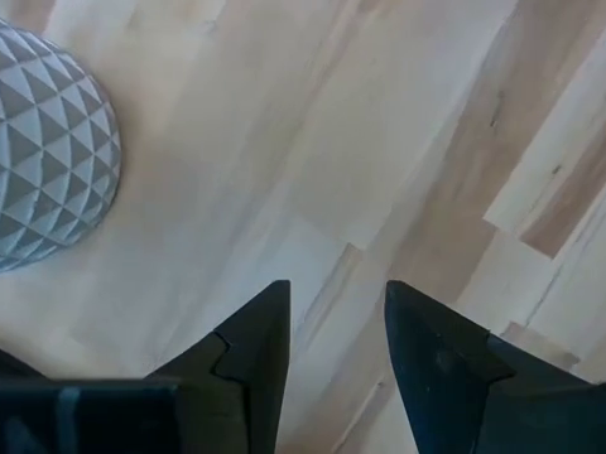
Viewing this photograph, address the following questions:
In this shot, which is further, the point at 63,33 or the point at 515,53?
the point at 63,33

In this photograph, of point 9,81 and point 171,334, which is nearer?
point 9,81

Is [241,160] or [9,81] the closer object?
[9,81]

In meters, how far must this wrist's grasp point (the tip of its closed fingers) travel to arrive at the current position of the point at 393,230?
0.125

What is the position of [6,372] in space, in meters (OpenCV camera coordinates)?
(-0.186, 0.092, 0.255)

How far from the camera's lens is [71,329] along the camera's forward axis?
0.257 m

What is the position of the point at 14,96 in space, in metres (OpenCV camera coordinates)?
(-0.111, -0.050, 0.157)

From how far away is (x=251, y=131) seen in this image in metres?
0.229

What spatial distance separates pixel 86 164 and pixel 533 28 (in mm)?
234

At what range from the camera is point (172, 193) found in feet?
0.784

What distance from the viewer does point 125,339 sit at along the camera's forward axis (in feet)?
0.831

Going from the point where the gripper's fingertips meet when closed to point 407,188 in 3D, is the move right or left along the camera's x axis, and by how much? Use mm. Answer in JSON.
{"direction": "right", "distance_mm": 46}

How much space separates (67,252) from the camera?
0.823 feet

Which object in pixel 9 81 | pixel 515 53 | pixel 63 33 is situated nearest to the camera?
pixel 9 81

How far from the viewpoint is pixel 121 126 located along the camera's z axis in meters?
0.238

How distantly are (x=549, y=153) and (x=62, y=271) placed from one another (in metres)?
0.289

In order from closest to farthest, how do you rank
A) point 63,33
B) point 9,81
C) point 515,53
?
1. point 9,81
2. point 515,53
3. point 63,33

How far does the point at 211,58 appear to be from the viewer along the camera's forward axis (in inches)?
8.94

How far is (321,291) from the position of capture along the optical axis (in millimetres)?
235

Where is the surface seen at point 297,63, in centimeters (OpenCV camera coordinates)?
(-0.3, -8.9, 22.2)

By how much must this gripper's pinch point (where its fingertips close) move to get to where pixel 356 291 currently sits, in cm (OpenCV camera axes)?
(1.9, 1.7, 12.4)

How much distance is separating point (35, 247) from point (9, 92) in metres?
0.073

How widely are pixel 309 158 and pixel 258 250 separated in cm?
6.0

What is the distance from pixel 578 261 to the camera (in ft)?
0.710

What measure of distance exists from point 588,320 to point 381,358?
0.115 metres

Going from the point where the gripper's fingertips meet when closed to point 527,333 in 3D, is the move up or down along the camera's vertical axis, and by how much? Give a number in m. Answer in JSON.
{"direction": "down", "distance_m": 0.039}

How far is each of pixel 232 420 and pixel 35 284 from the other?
0.261 m
